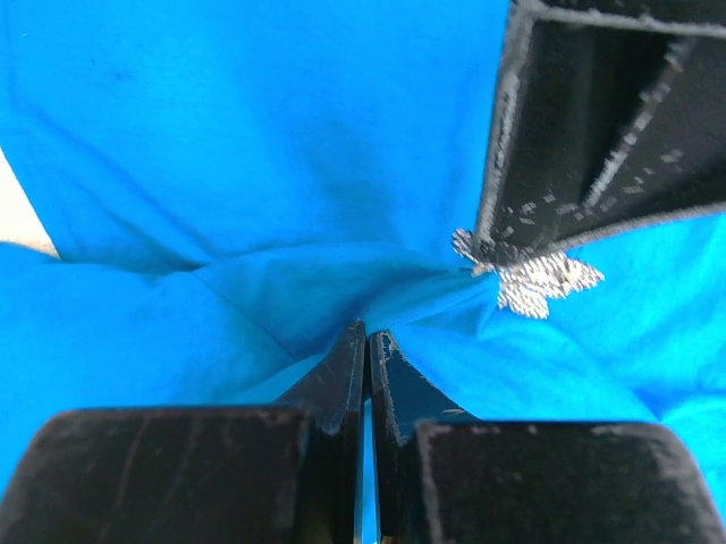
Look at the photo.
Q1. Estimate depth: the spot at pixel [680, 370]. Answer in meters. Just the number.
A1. 0.270

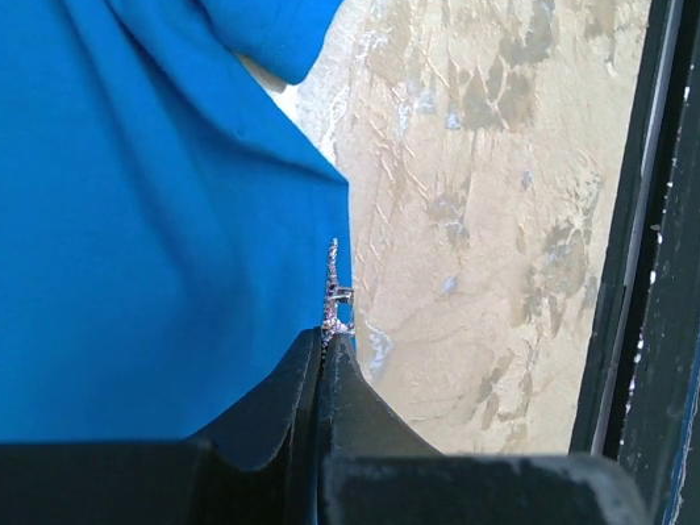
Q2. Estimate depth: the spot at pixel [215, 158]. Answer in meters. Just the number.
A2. 0.184

